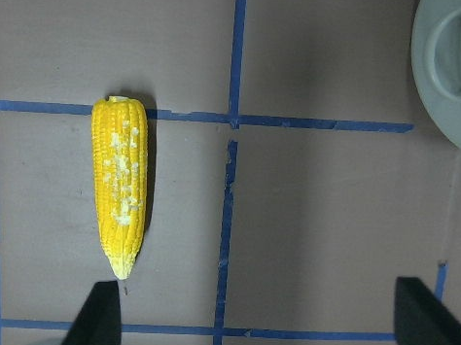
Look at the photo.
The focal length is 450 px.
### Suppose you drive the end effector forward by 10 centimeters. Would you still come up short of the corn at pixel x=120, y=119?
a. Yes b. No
a

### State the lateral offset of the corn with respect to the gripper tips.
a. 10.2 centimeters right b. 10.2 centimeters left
b

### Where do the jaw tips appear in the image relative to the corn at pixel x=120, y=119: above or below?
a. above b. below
b

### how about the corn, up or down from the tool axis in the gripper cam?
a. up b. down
a

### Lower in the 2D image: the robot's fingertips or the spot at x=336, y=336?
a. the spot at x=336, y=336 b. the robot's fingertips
a

